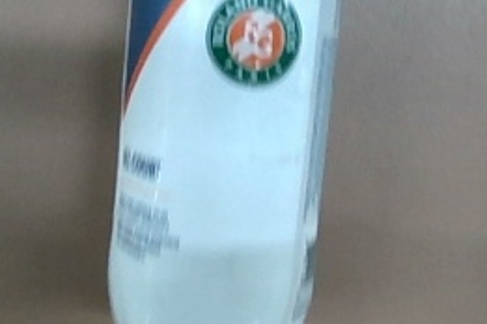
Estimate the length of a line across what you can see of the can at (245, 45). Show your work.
Physical span ~ 6.5 cm
Endpoints: (127, 36), (334, 52)
Apparent span = sqrt((334 - 127)**2 + (52 - 36)**2) = 208 px
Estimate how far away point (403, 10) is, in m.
0.290
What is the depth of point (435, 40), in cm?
29.2
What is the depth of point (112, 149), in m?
0.294
